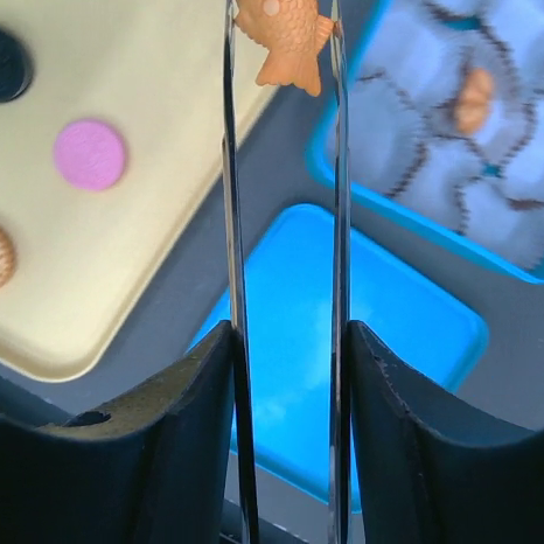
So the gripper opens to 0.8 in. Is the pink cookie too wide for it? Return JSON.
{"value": true}
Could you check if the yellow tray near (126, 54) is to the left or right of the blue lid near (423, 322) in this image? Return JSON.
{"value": "left"}
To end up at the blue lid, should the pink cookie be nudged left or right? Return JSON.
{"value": "right"}
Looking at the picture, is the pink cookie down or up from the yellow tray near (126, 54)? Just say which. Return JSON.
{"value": "down"}
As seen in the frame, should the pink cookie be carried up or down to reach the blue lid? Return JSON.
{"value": "down"}
